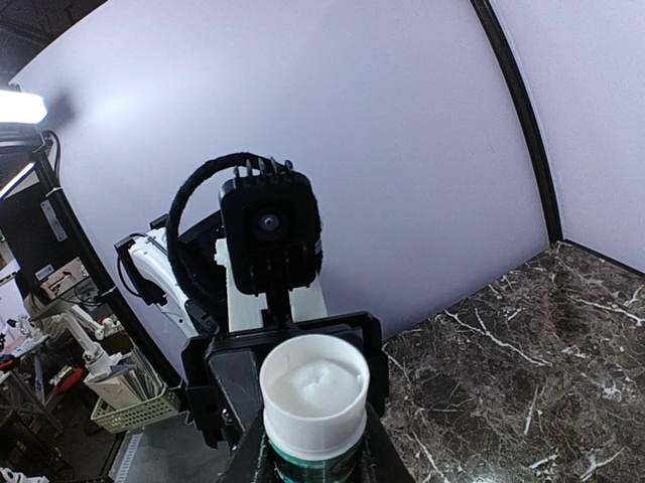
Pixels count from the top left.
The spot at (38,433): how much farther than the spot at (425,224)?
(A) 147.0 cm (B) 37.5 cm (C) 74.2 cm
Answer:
A
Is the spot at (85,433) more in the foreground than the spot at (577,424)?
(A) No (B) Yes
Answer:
A
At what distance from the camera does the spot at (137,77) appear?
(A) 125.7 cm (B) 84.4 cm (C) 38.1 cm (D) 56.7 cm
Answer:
D
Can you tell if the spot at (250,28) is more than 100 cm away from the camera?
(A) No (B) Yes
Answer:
A
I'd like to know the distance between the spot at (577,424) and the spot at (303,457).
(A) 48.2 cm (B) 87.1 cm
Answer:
A
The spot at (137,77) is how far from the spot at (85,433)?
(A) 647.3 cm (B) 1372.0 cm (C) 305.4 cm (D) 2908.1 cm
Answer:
C
